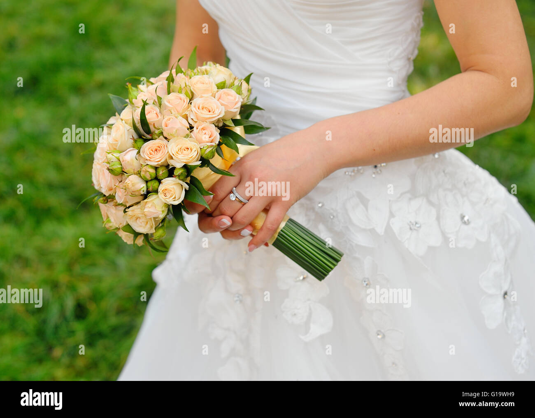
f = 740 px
Operator: Is the bridal bouquet's width bigger than 10 cm? True or false?
Robot: True.
